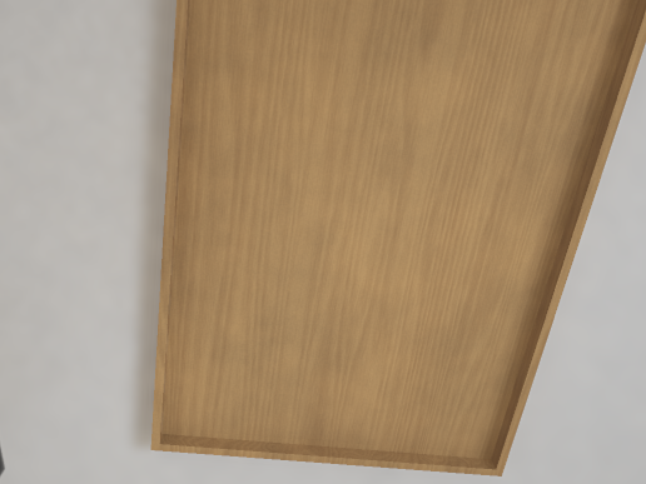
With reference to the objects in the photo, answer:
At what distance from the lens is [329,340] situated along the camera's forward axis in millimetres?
292

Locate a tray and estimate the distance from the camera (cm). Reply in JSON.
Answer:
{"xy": [381, 199], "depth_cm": 26.9}

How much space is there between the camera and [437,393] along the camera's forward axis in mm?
308

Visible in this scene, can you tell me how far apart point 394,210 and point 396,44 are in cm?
7.0

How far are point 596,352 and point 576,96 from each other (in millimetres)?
131

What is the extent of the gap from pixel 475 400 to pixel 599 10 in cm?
18.7

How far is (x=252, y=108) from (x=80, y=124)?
2.81 inches

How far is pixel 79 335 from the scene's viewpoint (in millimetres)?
282

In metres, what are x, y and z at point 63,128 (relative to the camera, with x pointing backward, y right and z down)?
(-0.249, -0.108, -0.047)

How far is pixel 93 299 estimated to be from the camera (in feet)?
0.91

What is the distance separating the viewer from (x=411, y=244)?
0.912ft

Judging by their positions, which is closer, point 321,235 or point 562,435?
point 321,235

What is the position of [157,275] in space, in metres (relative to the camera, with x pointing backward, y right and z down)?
(-0.275, -0.076, 0.016)

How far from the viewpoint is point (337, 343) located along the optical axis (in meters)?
0.29

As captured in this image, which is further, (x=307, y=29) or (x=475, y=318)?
(x=475, y=318)

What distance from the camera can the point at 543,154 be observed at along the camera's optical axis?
0.882ft

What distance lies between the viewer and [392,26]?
9.63 inches
